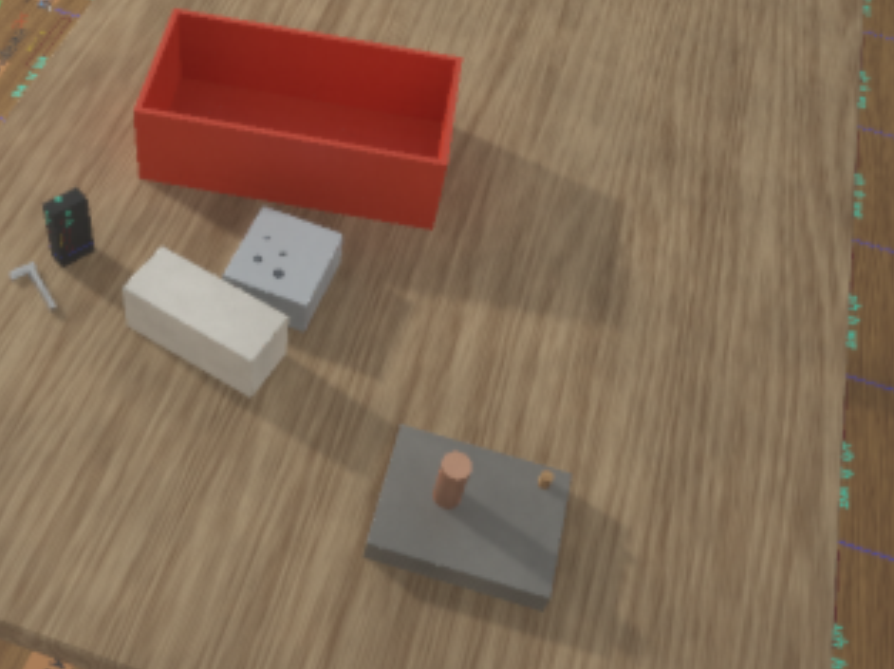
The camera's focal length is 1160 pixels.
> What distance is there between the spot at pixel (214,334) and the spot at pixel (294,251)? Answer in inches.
around 3.6 in
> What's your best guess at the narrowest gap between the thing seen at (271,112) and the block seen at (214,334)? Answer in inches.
around 3.4 in
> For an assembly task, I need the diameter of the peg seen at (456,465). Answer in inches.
around 0.7 in
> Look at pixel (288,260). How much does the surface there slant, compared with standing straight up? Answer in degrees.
around 87 deg
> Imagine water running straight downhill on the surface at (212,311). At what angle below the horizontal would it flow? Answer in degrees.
around 0 deg
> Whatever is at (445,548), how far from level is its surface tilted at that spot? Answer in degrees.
around 1 deg
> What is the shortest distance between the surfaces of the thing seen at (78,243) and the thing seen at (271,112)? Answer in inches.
around 2.6 in
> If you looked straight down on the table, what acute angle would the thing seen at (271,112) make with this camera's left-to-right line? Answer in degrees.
around 6 deg
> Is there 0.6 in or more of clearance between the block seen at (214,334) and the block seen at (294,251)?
no
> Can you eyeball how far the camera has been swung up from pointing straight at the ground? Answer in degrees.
around 35 deg
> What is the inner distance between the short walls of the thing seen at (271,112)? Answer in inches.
around 8.1 in
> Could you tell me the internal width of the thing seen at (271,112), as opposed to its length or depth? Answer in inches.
around 3.9 in
